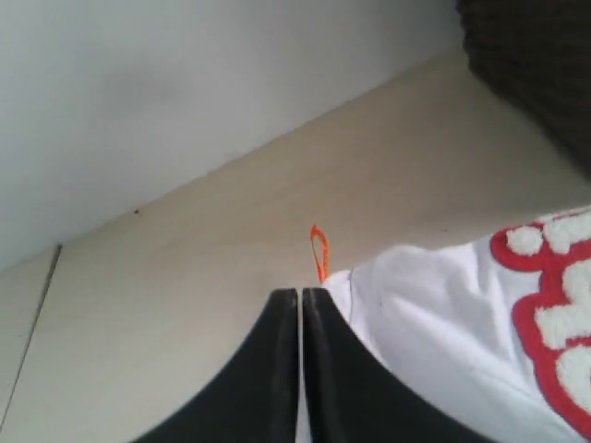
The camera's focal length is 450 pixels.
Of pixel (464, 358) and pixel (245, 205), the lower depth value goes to pixel (464, 358).
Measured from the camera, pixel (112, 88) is 18.5 inches away.
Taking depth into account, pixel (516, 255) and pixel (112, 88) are 15.9 inches apart.
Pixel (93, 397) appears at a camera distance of 15.6 inches.
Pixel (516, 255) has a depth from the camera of 10.9 inches.
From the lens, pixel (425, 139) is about 17.1 inches away.
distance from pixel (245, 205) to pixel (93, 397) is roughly 8.8 inches
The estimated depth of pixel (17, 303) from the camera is 21.6 inches.
